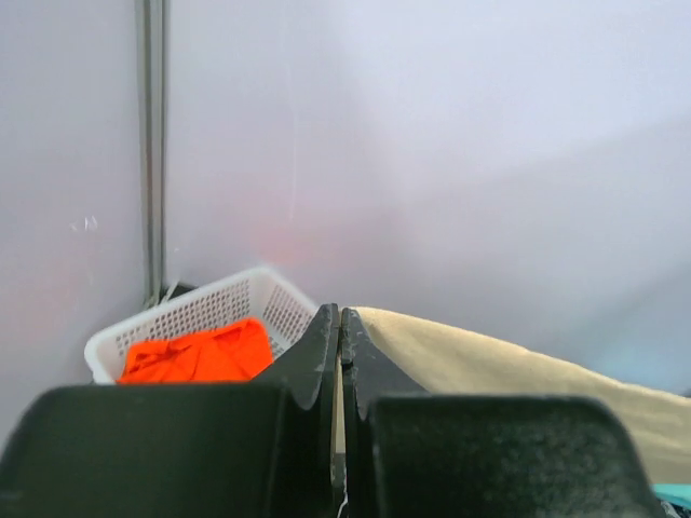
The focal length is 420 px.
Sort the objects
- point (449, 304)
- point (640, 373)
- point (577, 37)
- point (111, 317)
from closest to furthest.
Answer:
point (577, 37), point (111, 317), point (449, 304), point (640, 373)

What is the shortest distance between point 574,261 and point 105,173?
2.510 feet

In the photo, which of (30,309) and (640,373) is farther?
(640,373)

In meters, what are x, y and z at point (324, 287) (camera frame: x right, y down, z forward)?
(-0.045, 0.048, 0.834)

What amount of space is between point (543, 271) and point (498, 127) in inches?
11.78

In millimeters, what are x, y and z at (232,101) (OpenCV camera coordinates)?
(-168, -237, 617)

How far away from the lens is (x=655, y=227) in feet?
2.284

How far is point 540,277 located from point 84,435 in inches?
33.02

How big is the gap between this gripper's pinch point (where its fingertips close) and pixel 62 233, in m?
0.484

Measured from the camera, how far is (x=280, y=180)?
0.693 m

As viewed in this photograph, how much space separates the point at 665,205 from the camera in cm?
67.1

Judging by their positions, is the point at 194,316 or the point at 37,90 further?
the point at 194,316

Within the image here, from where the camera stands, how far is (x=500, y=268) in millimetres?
774

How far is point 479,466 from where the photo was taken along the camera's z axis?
0.031 metres

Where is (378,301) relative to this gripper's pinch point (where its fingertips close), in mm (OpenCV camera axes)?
(65, 58, 698)

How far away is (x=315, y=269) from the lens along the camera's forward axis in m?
0.805

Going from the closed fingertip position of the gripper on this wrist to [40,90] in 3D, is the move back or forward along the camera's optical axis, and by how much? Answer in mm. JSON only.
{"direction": "forward", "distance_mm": 250}

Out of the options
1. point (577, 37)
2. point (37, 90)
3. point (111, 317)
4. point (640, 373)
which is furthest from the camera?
point (640, 373)

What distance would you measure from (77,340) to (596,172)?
0.811m

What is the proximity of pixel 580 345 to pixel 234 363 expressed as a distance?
2.316ft

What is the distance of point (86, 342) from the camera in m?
0.622

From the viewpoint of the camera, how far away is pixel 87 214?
537 millimetres

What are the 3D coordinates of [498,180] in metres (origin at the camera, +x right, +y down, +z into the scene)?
(0.240, -0.131, 0.666)

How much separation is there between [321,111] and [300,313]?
1.168 feet

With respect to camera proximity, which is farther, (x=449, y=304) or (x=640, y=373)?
(x=640, y=373)

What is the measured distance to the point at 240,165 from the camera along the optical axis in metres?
0.681

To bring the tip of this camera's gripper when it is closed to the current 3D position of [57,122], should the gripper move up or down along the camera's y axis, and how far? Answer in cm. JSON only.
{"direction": "up", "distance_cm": 16.6}
